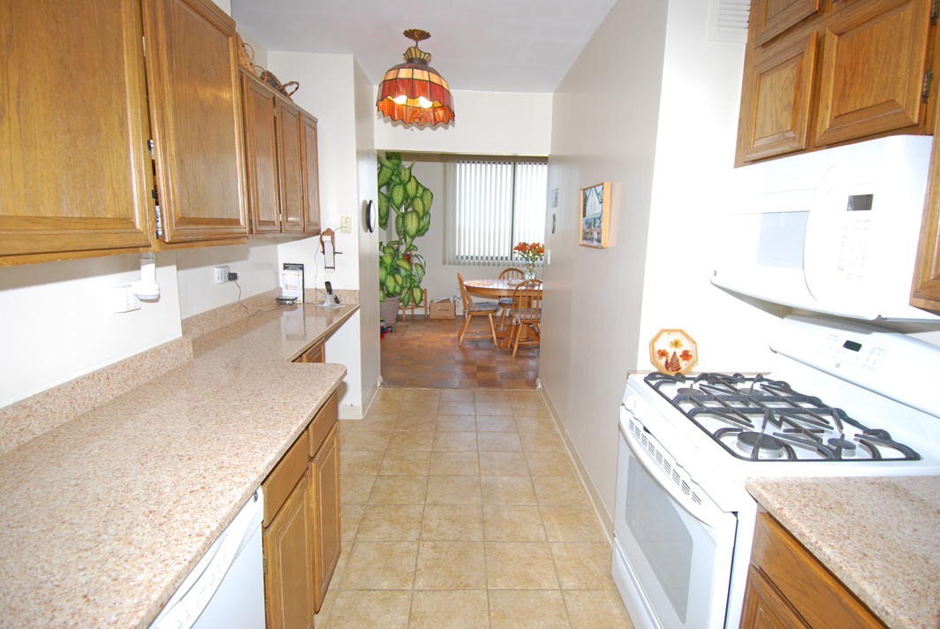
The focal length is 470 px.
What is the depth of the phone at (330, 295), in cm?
338.2
